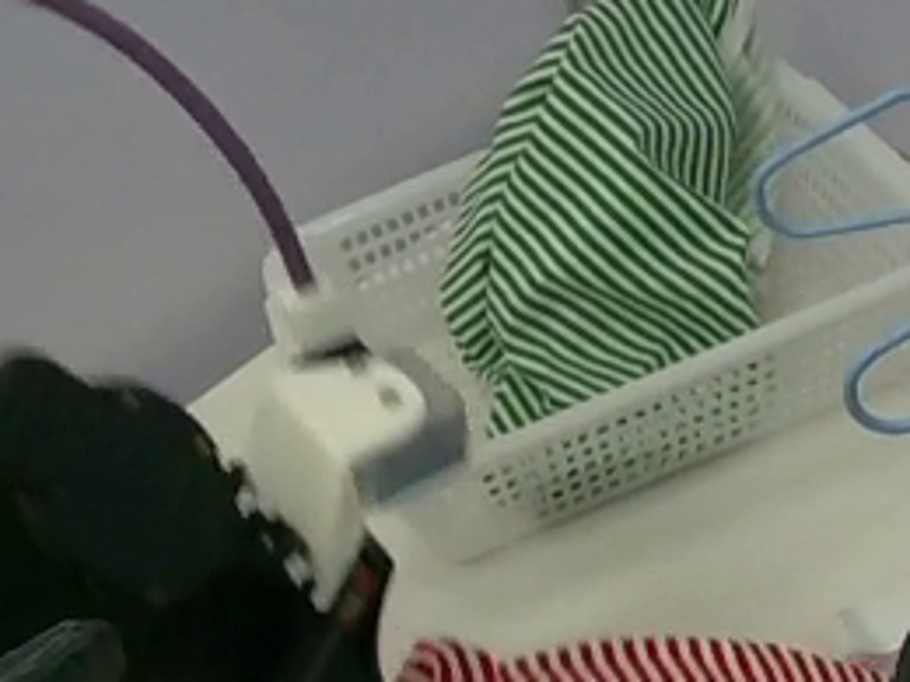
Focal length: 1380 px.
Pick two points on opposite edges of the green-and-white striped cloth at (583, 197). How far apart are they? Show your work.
Physical size: about 20.1 cm
Endpoints: (453, 252), (763, 122)
Size in the image = sqrt((763 - 453)^2 + (252 - 122)^2) = 336 px
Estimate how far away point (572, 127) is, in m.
0.750
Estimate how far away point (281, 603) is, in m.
0.410
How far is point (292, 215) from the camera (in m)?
0.979
